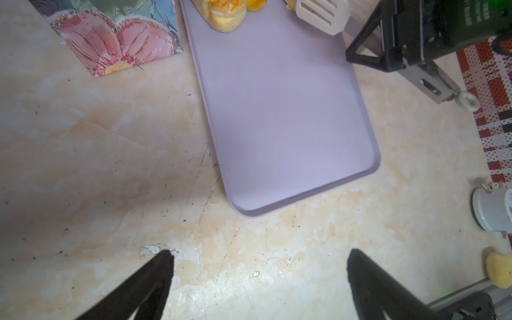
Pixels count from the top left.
From the fingertips, the distance to the lavender tray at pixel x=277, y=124 comes to 0.203 meters.
